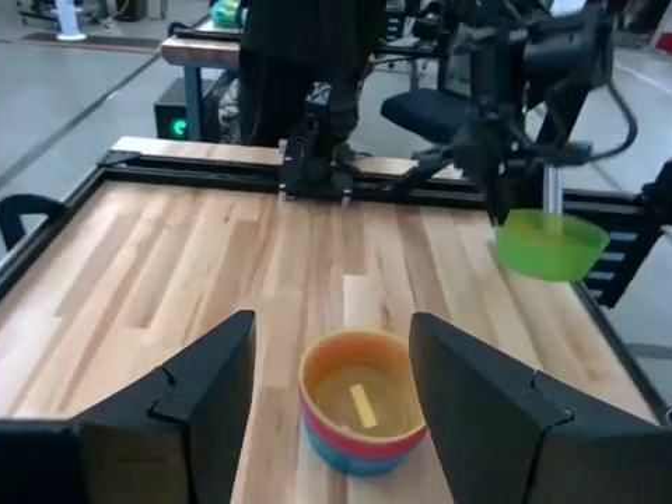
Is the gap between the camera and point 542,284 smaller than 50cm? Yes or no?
no

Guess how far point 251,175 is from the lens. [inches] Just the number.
31.6

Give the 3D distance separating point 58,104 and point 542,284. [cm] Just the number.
370.1

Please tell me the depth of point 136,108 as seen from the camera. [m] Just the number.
3.320

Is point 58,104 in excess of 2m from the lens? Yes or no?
yes

